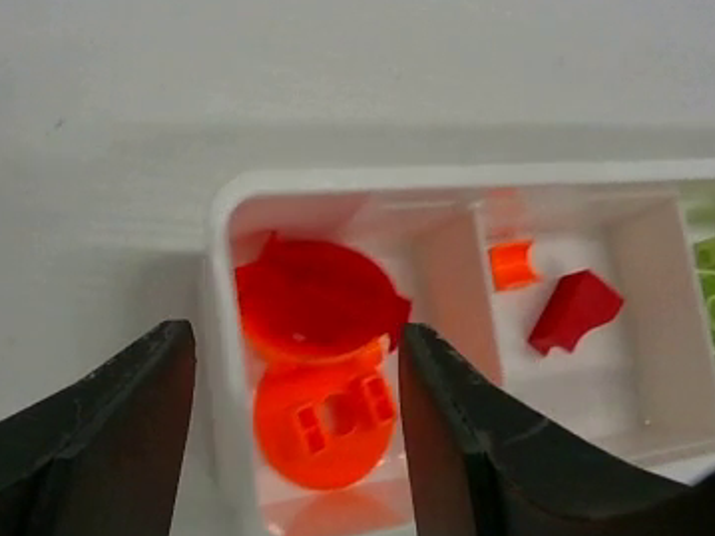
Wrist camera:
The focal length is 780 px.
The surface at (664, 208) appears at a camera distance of 28.4 cm.
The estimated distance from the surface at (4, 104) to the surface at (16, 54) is 1.7 cm.
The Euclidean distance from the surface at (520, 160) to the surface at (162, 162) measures 14.0 cm.
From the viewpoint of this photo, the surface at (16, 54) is 23.8 cm away.
